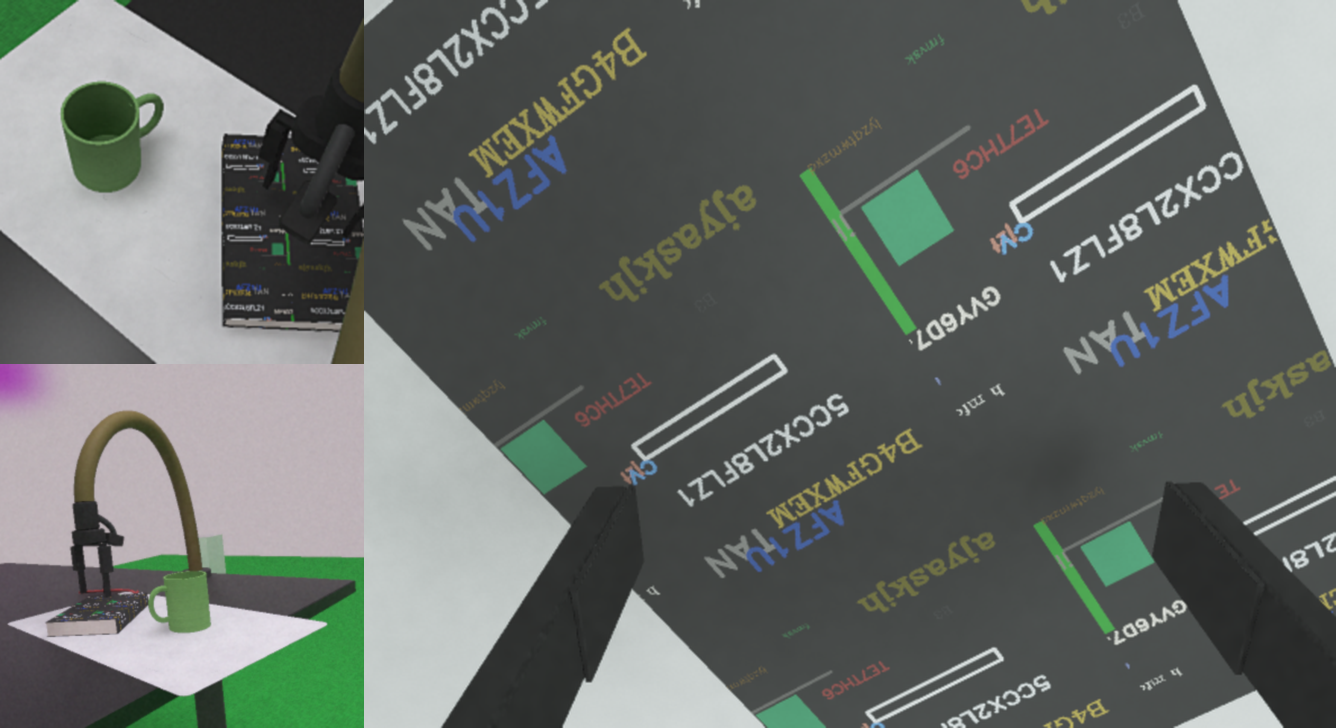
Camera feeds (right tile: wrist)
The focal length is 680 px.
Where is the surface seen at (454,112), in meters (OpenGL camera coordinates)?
(-0.064, 0.041, -0.110)

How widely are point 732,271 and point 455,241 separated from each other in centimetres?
4.8

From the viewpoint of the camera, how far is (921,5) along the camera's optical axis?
105 millimetres

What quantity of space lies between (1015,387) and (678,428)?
65 mm

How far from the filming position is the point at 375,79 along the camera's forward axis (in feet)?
0.35

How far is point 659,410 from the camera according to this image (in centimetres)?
13.0

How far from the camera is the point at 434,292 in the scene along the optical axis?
0.12 m

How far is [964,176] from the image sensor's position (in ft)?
0.38

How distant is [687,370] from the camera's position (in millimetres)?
127

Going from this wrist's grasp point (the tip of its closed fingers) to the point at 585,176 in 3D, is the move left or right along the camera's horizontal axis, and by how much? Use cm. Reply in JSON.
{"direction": "left", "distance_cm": 5.2}

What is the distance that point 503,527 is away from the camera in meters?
0.17

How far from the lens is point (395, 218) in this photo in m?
0.12

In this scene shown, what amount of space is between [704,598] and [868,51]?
112 mm

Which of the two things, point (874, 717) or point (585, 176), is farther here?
point (874, 717)

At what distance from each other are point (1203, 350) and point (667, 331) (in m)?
0.10

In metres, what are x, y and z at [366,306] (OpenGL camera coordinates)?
(-0.087, 0.010, -0.122)

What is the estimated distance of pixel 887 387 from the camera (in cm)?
12.8

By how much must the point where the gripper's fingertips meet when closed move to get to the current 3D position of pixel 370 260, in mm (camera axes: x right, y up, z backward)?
(-92, 44, -9)

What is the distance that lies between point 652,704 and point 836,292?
0.14 m

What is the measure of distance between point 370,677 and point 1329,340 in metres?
0.26

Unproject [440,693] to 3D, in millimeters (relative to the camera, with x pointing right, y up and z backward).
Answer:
(-115, -93, -191)

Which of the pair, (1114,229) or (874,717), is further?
(874,717)

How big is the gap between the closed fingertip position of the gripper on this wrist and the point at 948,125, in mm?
65

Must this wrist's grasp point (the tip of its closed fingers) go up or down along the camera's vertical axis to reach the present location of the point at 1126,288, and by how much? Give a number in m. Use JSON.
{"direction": "up", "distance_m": 0.039}
